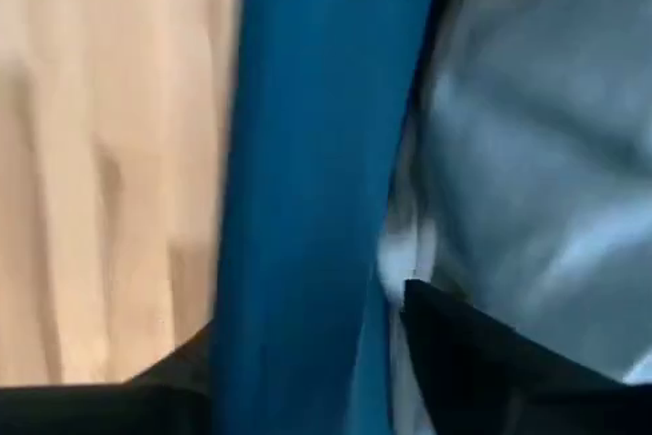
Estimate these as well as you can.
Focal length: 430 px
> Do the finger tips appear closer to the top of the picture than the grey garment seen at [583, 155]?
no
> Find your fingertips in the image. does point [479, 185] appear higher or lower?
higher
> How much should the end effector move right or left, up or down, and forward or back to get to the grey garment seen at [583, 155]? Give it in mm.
right 68, then up 30, then forward 27
